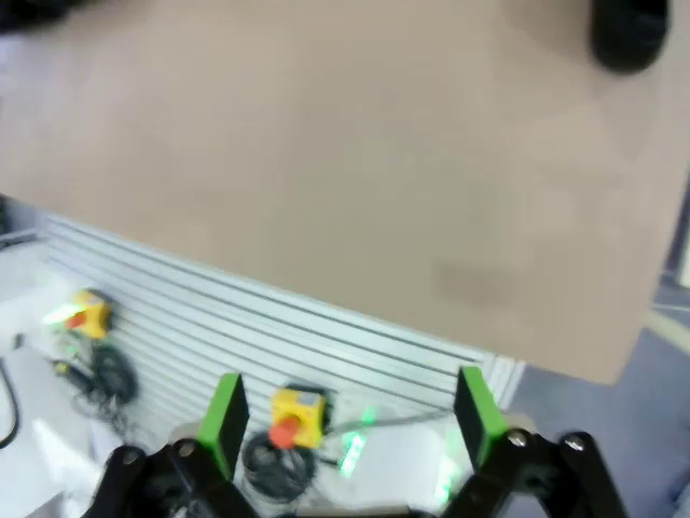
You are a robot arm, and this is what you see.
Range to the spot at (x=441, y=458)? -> I'd say 52.0 centimetres.
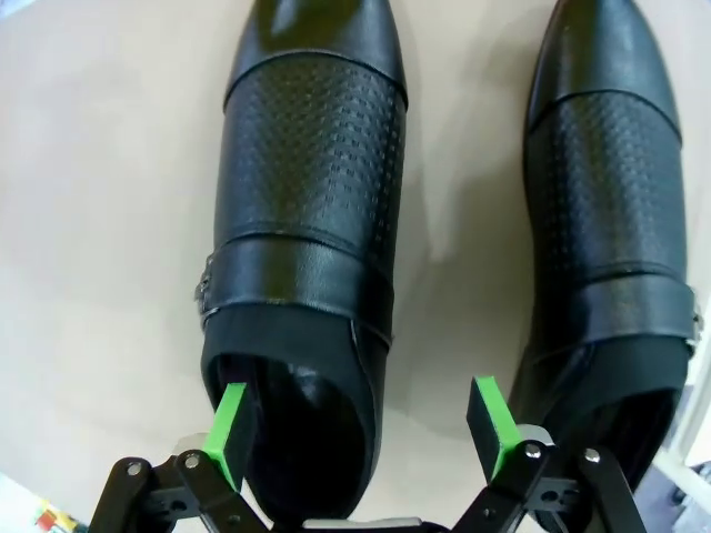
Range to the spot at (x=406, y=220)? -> I'd say 20.0 centimetres.
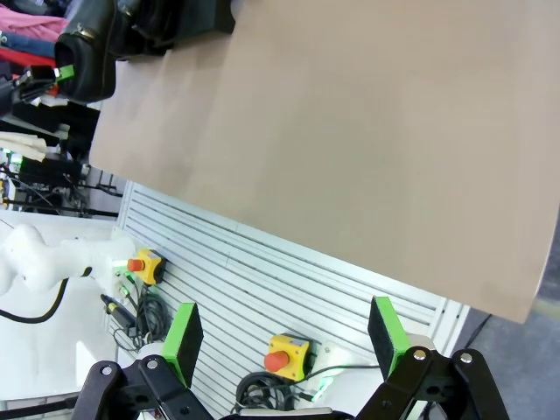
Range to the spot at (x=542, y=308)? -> I'd say 91.5 centimetres.
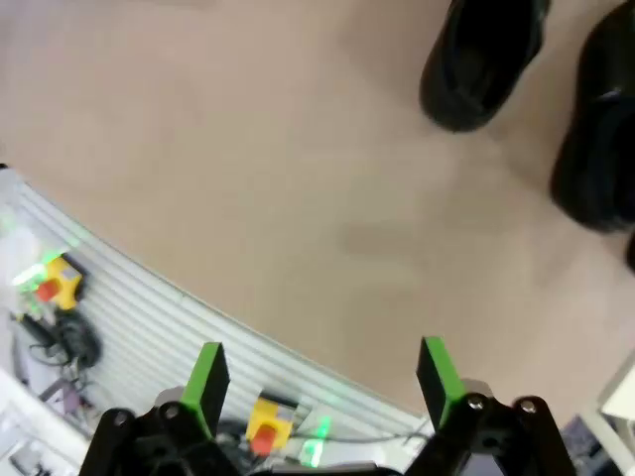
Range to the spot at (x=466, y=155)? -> I'd say 31.3 centimetres.
